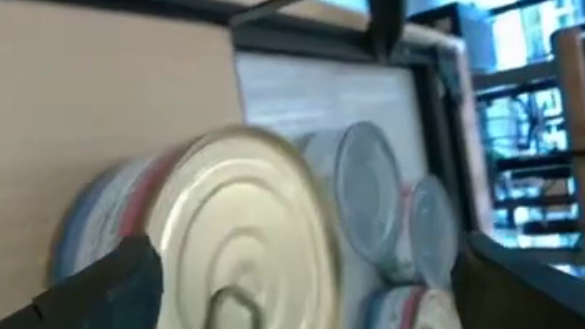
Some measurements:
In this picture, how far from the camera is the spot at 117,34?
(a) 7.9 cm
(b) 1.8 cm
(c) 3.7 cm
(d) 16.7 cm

(d)

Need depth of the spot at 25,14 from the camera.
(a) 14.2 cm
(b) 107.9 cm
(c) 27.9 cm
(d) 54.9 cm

(a)

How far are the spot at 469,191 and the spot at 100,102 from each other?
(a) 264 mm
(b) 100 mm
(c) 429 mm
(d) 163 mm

(c)

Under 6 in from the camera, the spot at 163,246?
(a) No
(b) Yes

(b)

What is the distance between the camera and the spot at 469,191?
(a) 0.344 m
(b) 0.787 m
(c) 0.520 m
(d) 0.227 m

(c)

